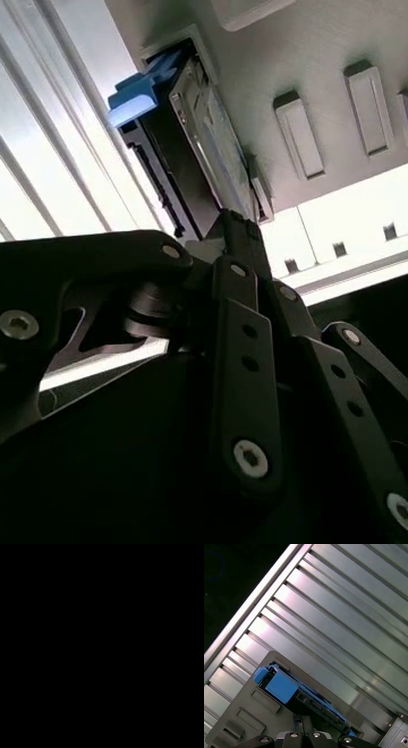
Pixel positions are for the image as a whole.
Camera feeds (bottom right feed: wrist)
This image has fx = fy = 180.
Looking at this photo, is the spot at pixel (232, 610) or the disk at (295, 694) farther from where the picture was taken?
The spot at pixel (232, 610).

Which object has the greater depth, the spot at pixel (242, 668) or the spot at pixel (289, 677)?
The spot at pixel (242, 668).

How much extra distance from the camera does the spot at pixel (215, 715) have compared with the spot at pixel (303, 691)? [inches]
4.7 in.

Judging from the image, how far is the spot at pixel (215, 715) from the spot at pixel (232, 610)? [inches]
37.2 in.

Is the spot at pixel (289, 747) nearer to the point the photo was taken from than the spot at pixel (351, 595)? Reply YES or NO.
YES.

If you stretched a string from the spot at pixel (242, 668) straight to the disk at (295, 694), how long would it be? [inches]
7.2 in.

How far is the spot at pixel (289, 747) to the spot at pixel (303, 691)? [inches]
4.0 in.

